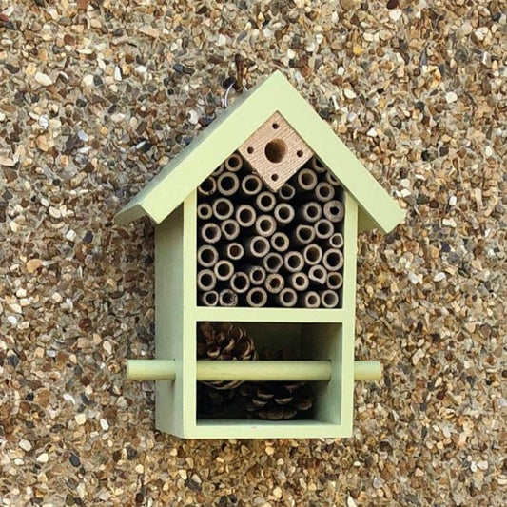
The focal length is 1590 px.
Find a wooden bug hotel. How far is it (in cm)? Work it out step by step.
Location: (259, 275)
Opposite edges: (244, 438), (276, 72)
Size in the image = sqrt((276 - 244)^2 + (438 - 72)^2) = 367 px
Actual size: about 24.8 cm
Depth = focal length * actual size / size in the image = 1590 * 24.8 / 367 = 107.4 cm
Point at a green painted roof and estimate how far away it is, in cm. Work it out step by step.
Location: (237, 134)
Opposite edges: (117, 214), (354, 157)
Size in the image = sqrt((354 - 117)^2 + (214 - 157)^2) = 244 px
Actual size: about 16.2 cm
Depth = focal length * actual size / size in the image = 1590 * 16.2 / 244 = 105.6 cm
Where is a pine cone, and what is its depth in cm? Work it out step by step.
Location: (277, 399)
Opposite edges: (243, 399), (312, 400)
Size in the image = sqrt((312 - 243)^2 + (400 - 399)^2) = 69 px
Actual size: about 4.8 cm
Depth = focal length * actual size / size in the image = 1590 * 4.8 / 69 = 110.6 cm
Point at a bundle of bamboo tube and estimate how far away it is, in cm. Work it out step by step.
Location: (269, 239)
Opposite edges: (197, 233), (341, 246)
Size in the image = sqrt((341 - 197)^2 + (246 - 233)^2) = 145 px
Actual size: about 9.8 cm
Depth = focal length * actual size / size in the image = 1590 * 9.8 / 145 = 107.5 cm
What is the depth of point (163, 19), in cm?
115.6
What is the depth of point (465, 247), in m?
1.20
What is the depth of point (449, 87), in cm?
120.8
